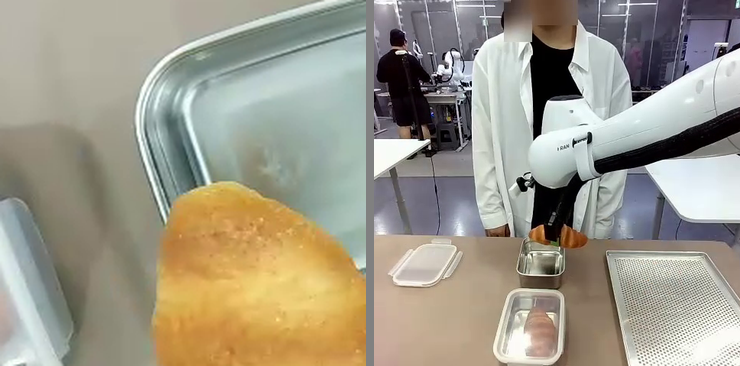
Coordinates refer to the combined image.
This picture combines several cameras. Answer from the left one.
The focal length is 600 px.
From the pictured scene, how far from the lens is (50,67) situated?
0.27 m

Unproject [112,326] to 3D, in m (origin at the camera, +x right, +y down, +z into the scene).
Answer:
(-0.036, 0.070, 0.292)

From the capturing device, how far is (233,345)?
0.309ft

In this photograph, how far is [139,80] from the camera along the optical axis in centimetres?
27.1

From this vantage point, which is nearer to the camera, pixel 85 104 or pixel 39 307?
pixel 39 307

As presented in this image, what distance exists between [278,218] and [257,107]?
167 millimetres

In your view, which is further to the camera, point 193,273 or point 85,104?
point 85,104

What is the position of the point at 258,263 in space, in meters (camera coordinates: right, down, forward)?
(0.012, 0.013, 0.098)

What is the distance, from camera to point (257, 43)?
0.23 m

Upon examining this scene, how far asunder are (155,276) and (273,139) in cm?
8.6

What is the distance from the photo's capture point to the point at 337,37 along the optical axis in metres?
0.25

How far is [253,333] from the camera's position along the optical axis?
94mm

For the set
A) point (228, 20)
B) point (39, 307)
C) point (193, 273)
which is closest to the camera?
point (193, 273)

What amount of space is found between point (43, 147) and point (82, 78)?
3.6cm

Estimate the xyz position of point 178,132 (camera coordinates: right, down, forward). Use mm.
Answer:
(-2, -22, 263)

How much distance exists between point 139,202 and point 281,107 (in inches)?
3.08

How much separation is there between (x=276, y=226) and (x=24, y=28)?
0.21m

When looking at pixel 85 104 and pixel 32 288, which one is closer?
pixel 32 288

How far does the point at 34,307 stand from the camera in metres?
0.23

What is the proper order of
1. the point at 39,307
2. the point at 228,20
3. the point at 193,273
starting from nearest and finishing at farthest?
the point at 193,273, the point at 39,307, the point at 228,20

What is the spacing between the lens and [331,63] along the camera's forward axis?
258 millimetres

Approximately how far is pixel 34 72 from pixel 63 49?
0.058 ft

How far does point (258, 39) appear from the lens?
0.741 feet
